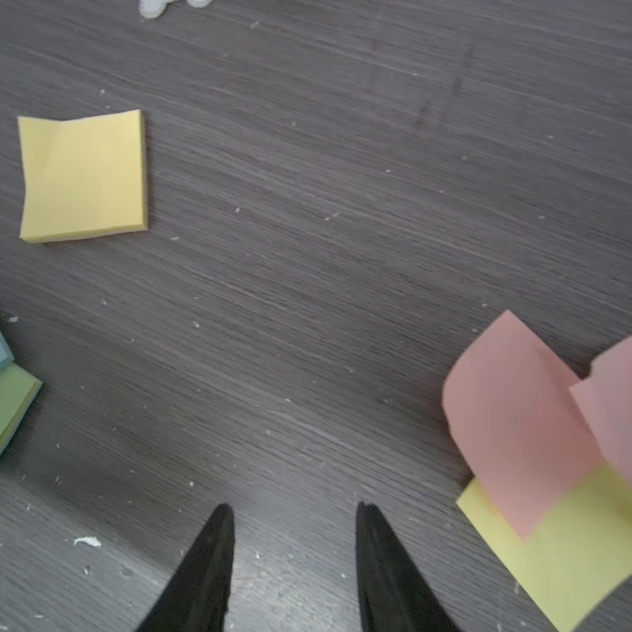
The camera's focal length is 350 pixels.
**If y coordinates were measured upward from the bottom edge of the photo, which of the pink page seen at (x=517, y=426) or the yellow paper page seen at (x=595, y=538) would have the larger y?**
the pink page

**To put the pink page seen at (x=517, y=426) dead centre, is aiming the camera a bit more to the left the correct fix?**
no

